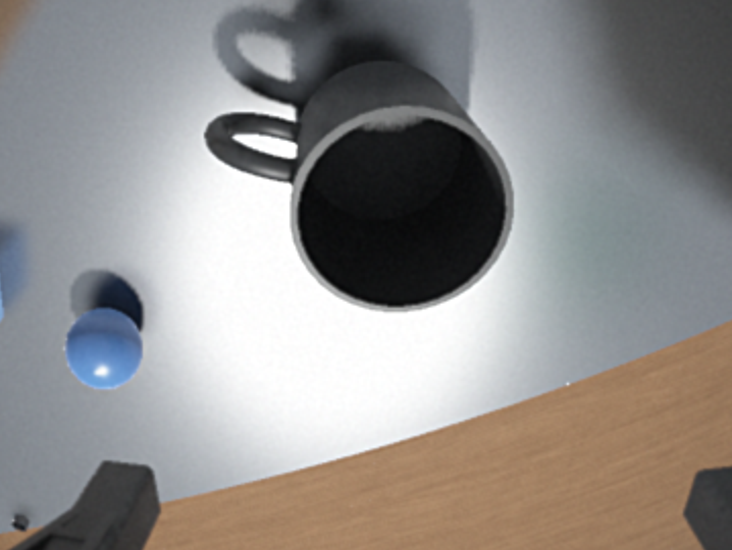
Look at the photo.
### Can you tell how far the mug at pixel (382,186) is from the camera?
29.4 centimeters.

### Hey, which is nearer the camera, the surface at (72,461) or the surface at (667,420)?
The surface at (72,461).

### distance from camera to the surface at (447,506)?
139.3 centimeters.

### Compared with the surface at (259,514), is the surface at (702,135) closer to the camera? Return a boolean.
True

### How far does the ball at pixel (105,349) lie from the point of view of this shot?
29.0 centimeters.

